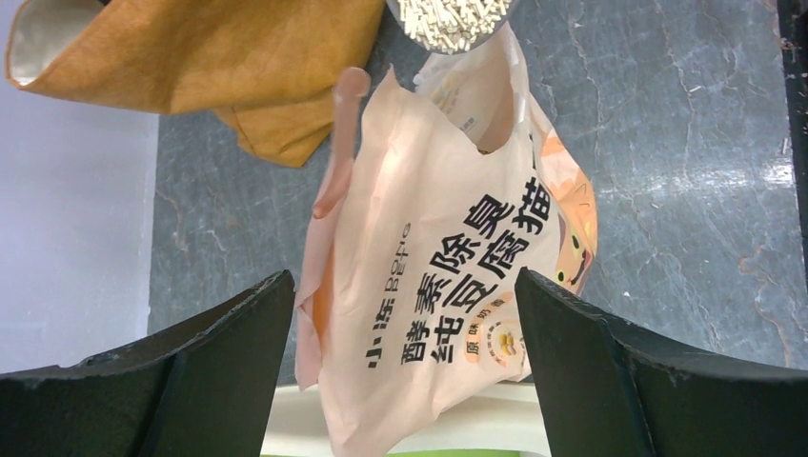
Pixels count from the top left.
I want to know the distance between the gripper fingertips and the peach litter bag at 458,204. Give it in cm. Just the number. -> 6.3
